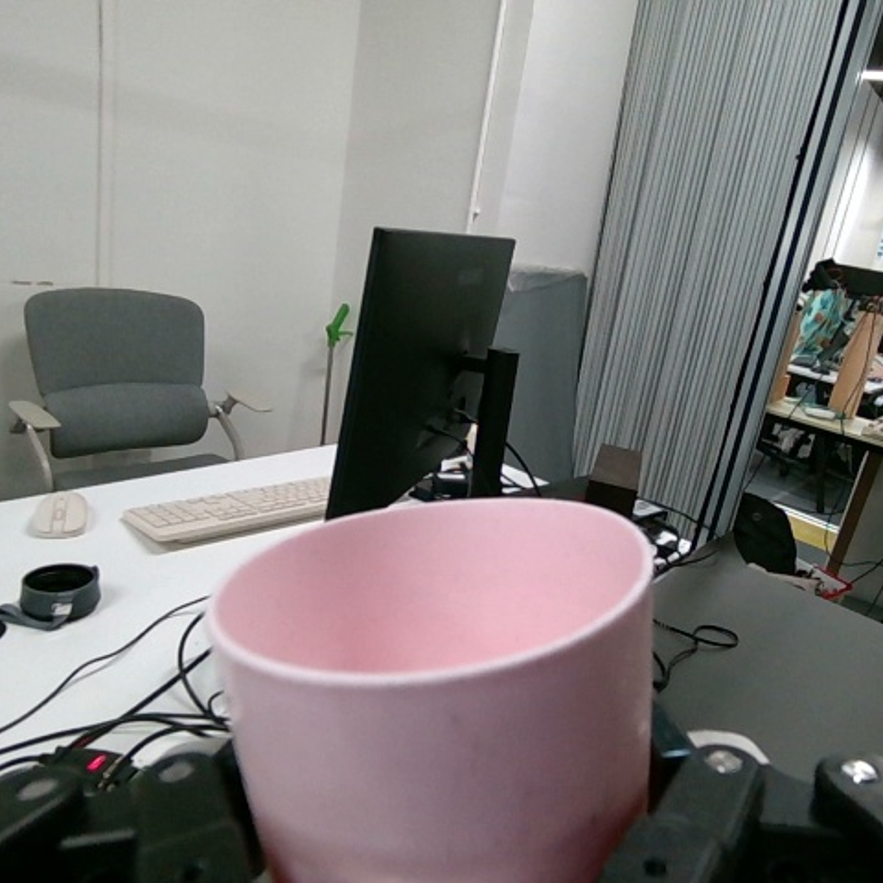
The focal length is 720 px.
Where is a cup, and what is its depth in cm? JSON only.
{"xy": [440, 709], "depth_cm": 8.7}
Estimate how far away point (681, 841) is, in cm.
8.6
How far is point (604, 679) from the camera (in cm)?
9.7
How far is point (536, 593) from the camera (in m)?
0.145
